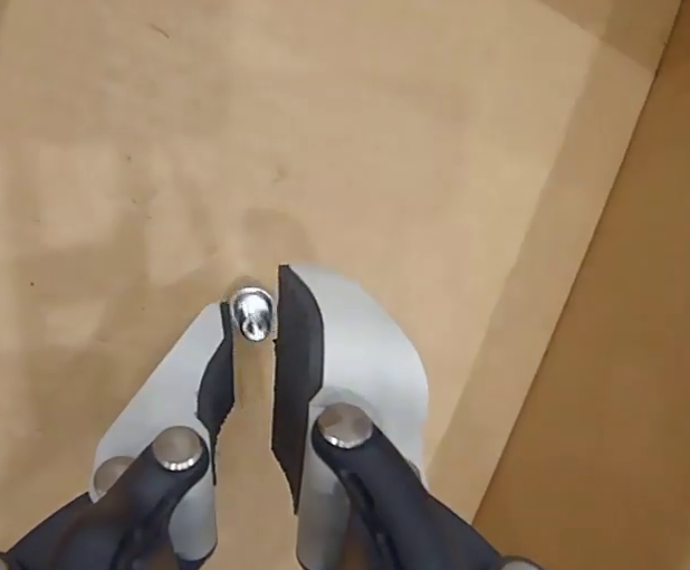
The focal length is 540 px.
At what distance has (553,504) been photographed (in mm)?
174

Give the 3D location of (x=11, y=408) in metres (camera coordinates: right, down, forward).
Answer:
(-0.087, 0.034, 0.129)

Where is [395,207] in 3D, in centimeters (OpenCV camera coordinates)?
(1.3, -2.0, 15.6)

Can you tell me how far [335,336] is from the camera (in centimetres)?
10.2

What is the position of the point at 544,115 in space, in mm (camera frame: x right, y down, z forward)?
(59, -49, 167)

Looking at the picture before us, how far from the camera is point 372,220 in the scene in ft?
0.506

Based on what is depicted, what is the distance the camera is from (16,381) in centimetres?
12.8

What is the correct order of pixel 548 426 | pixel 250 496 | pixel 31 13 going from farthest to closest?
pixel 548 426, pixel 250 496, pixel 31 13

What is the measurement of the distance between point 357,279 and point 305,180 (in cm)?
3.3

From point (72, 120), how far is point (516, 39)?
0.408 feet

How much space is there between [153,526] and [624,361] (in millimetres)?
145

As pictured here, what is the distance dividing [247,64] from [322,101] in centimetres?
2.2

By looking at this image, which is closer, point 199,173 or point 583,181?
point 199,173

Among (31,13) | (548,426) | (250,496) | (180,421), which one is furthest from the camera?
(548,426)

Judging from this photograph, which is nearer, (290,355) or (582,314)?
(290,355)

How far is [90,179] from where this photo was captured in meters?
0.124

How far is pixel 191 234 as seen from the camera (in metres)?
0.136

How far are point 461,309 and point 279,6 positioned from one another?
102mm

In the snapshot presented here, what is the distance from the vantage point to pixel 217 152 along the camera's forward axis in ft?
0.440

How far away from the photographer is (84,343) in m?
0.132

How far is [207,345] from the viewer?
0.108m

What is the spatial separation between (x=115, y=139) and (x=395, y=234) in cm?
8.1

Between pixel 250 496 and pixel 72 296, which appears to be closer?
pixel 72 296
